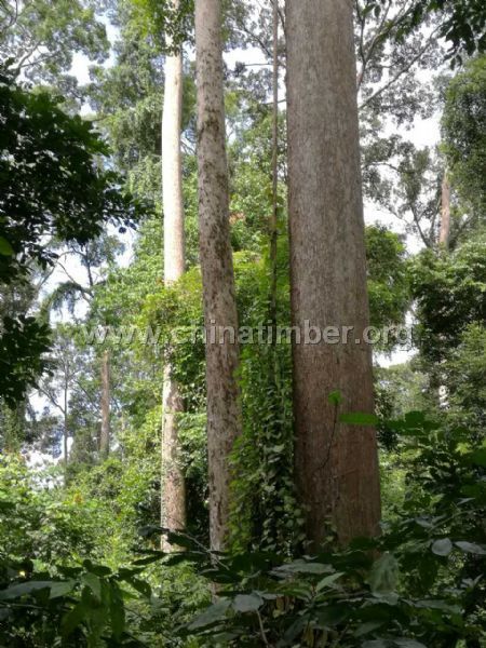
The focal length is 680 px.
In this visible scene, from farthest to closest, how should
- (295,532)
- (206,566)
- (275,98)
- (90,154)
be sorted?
(275,98)
(90,154)
(295,532)
(206,566)

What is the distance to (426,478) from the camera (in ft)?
4.84

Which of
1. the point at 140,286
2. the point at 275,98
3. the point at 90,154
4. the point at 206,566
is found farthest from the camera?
the point at 140,286

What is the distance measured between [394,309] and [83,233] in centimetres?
694

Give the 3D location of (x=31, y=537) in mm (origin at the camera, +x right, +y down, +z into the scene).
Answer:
(-2202, 2224, 7117)

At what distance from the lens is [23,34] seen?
16922mm

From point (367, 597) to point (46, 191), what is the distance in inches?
120

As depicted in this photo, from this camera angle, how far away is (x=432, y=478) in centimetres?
152

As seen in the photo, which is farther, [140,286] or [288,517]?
[140,286]

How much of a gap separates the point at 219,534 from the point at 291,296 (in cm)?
207

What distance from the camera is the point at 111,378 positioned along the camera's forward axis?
24.0 metres

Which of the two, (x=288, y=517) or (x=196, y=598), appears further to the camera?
(x=196, y=598)

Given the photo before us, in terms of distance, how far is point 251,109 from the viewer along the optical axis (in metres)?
14.9

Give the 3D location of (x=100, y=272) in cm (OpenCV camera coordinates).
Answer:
(-287, -104, 1381)

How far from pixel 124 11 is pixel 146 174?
19.7ft

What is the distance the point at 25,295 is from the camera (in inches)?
763

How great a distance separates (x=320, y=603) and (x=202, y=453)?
8637 mm

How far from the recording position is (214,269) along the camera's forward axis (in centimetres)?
509

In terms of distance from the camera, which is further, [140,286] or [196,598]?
[140,286]

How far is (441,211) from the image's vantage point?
2039 cm

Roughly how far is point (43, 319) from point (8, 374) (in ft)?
47.1

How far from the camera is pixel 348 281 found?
2.90 m

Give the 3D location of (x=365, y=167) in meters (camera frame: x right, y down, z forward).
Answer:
(3.13, -3.98, 17.41)
